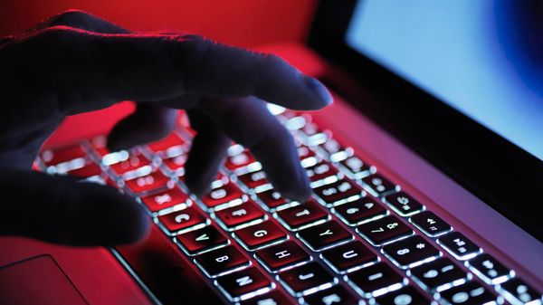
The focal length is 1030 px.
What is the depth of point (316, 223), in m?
0.40
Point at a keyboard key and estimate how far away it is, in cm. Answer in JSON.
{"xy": [349, 257], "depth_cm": 37.9}
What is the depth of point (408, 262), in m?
0.38
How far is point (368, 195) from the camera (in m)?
0.41
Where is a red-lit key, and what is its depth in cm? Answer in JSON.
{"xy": [261, 234], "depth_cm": 39.0}
